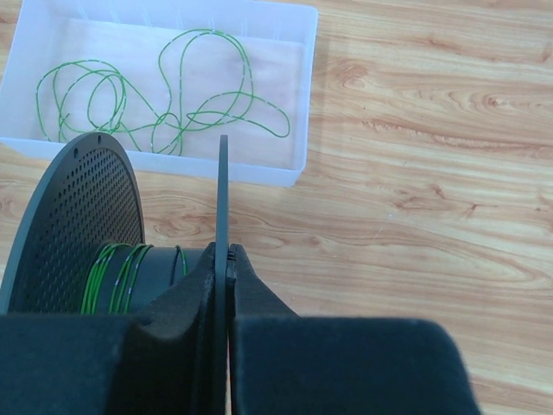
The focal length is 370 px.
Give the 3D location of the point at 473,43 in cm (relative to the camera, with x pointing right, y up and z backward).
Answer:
(22.3, 18.8, -44.3)

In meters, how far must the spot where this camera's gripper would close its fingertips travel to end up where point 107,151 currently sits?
0.079

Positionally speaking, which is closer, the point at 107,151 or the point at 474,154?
the point at 107,151

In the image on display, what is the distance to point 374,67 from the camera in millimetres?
425

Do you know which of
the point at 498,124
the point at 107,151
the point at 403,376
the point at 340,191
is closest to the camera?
the point at 403,376

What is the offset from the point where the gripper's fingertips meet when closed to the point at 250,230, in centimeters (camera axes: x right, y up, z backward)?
(-0.7, -0.4, -22.7)

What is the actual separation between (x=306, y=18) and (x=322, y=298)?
0.921 feet

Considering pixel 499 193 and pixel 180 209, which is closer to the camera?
pixel 180 209

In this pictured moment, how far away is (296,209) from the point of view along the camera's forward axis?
15.12 inches

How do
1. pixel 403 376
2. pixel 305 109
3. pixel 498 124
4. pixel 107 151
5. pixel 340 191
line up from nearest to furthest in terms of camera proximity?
pixel 403 376 < pixel 107 151 < pixel 305 109 < pixel 340 191 < pixel 498 124

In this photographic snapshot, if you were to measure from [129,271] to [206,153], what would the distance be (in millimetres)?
235

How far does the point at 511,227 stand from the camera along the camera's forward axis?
1.324 ft

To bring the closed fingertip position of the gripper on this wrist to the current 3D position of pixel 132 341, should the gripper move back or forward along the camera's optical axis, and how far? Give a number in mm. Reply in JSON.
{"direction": "back", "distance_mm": 112}

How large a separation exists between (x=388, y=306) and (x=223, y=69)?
30.0cm

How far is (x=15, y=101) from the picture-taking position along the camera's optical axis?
337mm

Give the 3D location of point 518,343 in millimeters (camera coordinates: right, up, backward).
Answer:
(232, -132, -381)

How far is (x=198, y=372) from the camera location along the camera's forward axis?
64 mm

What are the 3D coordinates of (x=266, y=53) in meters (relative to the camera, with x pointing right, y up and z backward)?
(-0.012, 0.172, -0.412)

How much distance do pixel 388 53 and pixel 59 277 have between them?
41.6 cm

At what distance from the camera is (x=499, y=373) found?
0.373 m

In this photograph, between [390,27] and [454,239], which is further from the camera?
[390,27]

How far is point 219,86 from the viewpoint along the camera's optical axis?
1.306 feet

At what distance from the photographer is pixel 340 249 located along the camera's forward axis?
0.380m

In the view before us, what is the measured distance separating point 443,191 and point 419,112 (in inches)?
3.54

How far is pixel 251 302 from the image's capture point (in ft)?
0.287

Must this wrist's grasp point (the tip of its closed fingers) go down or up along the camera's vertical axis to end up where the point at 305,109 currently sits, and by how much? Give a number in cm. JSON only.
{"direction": "up", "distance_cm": 11.1}

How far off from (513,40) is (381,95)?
174mm
